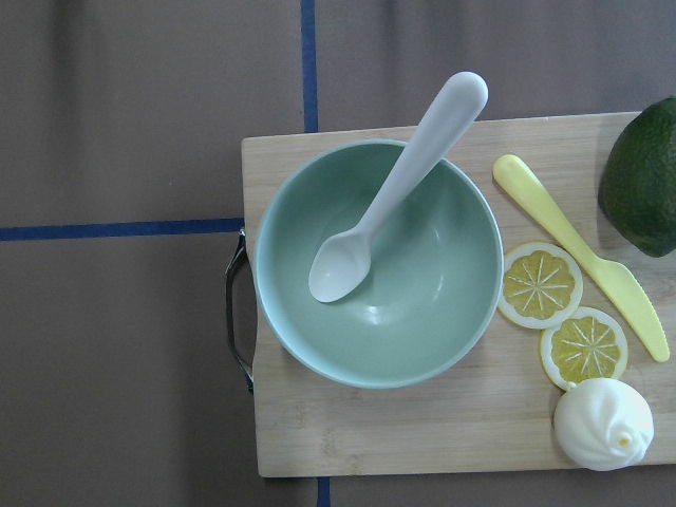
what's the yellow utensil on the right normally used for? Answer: It's a knife, normally used for cutting or spreading food.
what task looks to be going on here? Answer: It looks like a pretend food prep setup, possibly for placing or picking up items around the bowl.
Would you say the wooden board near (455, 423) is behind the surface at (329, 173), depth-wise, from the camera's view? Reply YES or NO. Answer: YES
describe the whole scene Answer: A light wooden board with a dark metal handle sits on a grey-brown surface marked with blue lines. On it are a pale green bowl with a white spoon inside, a yellow knife, two lemon slices and a white swirled object. A dark green, avocado-like item is partly cut off at the right edge.
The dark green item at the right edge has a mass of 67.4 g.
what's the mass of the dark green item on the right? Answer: 67.4 g
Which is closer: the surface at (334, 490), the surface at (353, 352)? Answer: surface at (353, 352)
